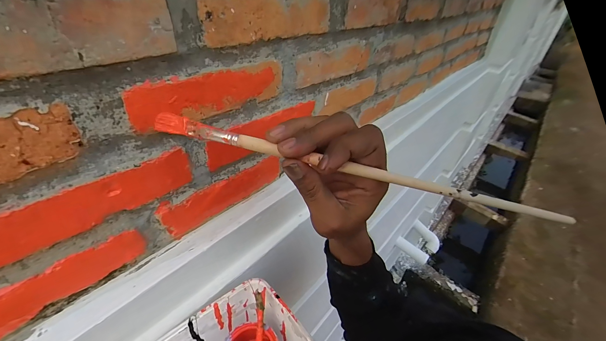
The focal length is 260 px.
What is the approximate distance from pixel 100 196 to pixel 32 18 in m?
0.125

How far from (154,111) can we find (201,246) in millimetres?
155

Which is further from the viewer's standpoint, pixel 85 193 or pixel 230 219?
pixel 230 219

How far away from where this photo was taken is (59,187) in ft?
0.616

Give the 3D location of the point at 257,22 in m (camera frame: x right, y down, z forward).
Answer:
(-0.043, -0.138, 0.240)

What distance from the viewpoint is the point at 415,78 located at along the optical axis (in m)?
0.619

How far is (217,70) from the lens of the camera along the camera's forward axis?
235mm

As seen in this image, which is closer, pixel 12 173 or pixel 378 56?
pixel 12 173

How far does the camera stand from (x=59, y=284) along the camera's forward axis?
211 mm

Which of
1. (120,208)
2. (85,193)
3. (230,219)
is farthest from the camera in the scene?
(230,219)

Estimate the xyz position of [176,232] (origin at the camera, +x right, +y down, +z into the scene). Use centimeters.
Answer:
(-13.6, 6.7, 27.8)

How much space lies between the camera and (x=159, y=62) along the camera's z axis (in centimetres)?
20.1

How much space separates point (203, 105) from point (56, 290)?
195 millimetres

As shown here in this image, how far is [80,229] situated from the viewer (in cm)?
20.8

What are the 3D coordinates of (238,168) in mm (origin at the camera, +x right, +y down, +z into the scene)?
(-78, -2, 310)

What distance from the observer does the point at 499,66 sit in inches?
49.12

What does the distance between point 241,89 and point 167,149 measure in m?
0.093

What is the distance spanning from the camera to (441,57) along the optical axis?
0.682 metres

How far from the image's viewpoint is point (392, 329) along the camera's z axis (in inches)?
12.51

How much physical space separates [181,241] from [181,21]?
22.0 cm

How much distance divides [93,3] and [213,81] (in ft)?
0.306

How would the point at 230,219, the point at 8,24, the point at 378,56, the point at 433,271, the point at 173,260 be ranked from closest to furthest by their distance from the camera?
the point at 8,24, the point at 173,260, the point at 230,219, the point at 378,56, the point at 433,271

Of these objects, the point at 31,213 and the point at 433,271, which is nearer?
the point at 31,213
